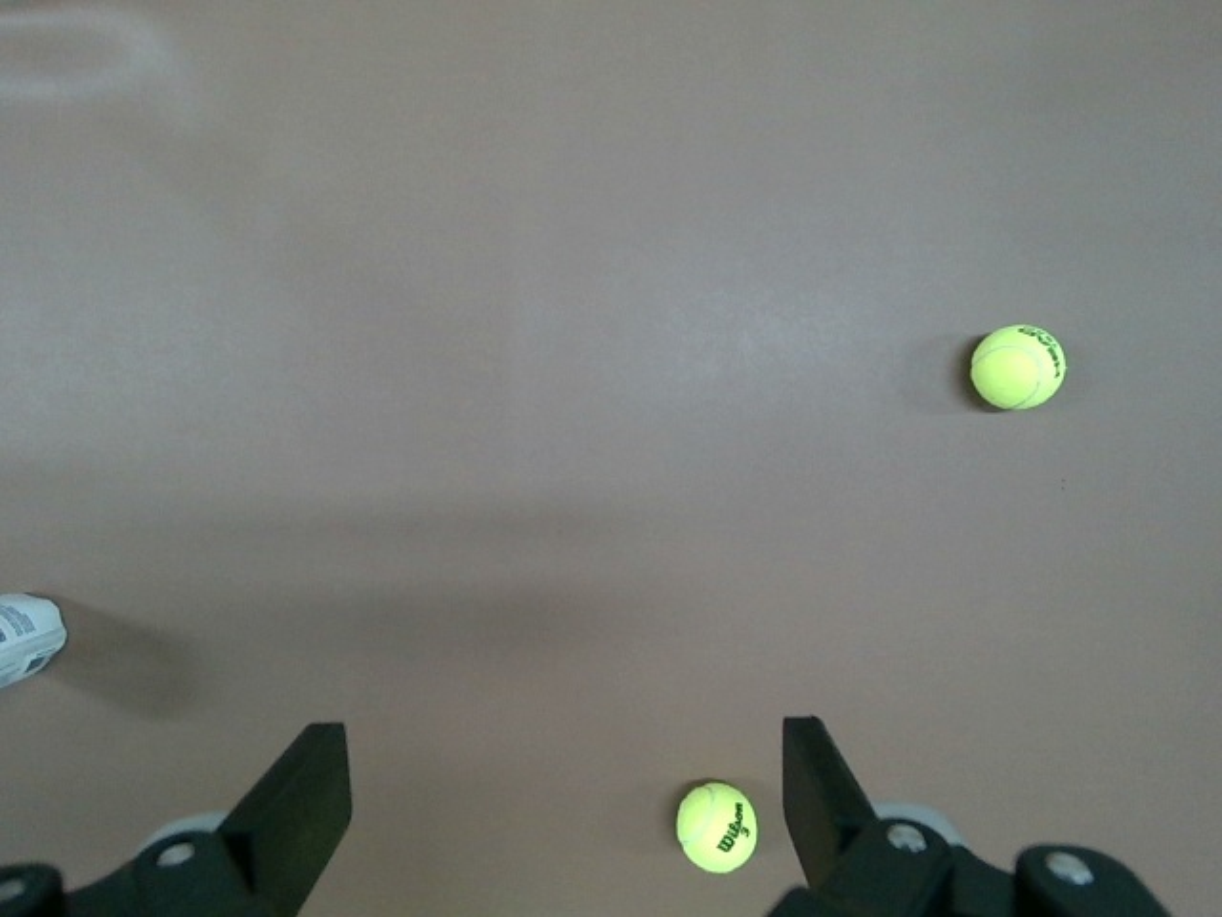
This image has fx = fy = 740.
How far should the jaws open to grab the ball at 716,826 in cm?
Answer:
6.6 cm.
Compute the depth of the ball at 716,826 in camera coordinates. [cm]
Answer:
60.2 cm.
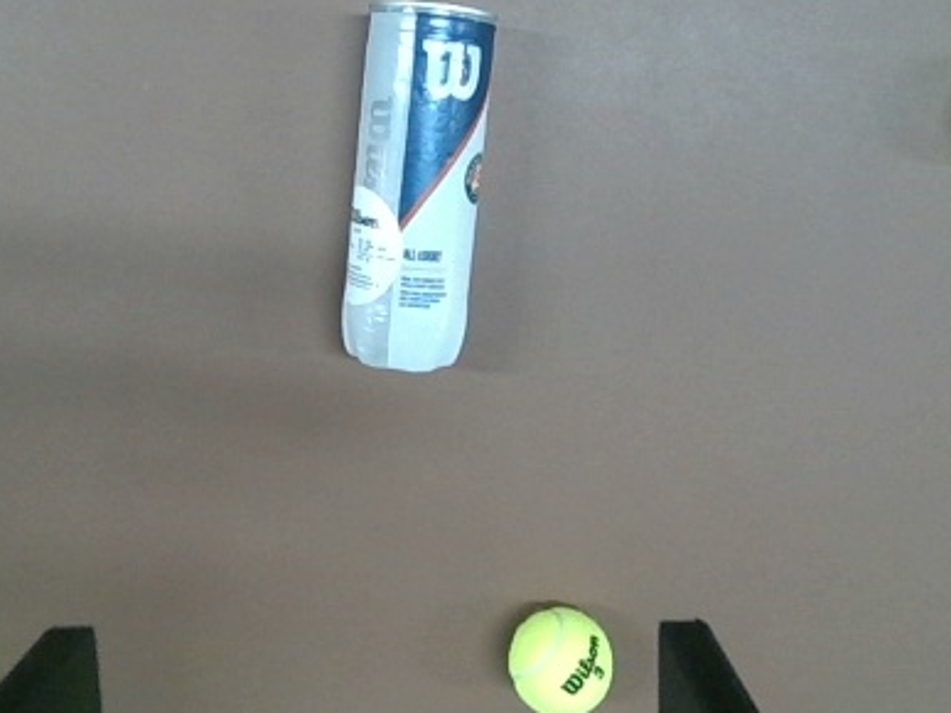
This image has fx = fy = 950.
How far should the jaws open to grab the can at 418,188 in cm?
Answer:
7.2 cm.
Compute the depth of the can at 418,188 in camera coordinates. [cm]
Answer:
53.4 cm.
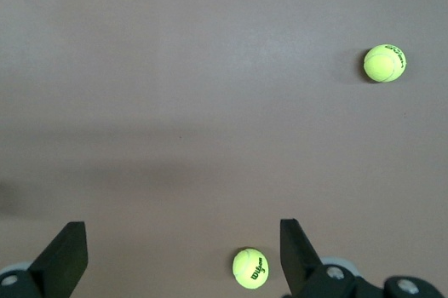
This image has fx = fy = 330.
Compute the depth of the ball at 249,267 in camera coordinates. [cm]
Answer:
60.2 cm.
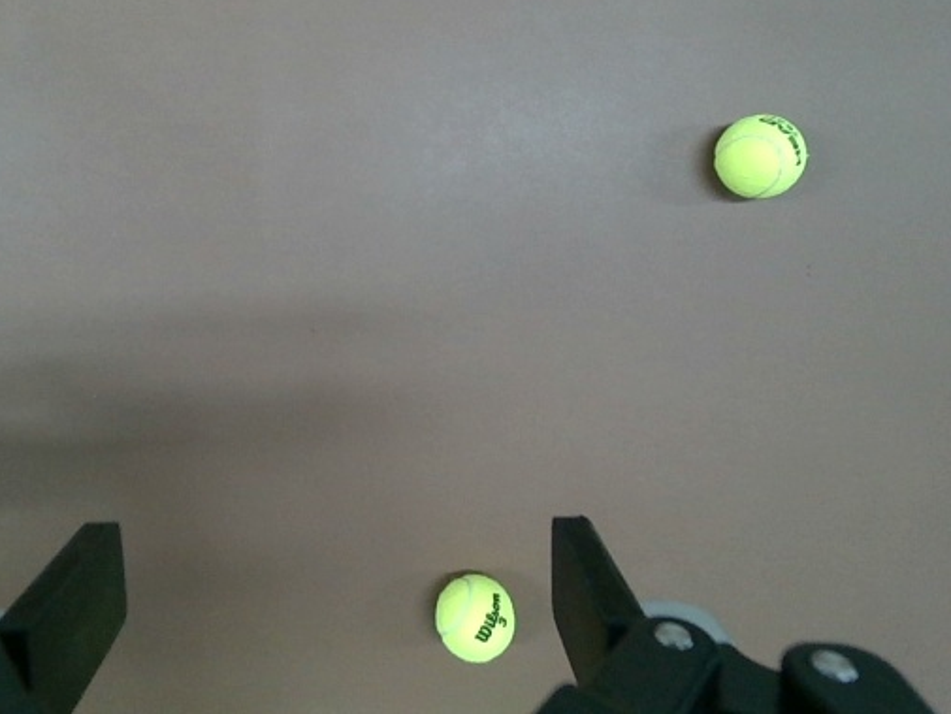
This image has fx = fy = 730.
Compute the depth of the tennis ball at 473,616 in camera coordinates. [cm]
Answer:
60.4 cm.
